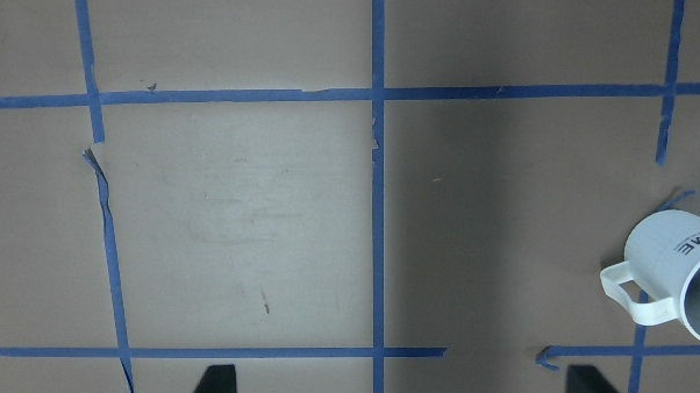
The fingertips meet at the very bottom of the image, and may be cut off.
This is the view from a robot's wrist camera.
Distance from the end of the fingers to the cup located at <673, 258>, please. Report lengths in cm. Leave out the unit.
33.5
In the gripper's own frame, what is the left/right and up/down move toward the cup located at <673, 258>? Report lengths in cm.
right: 22.9; down: 2.5
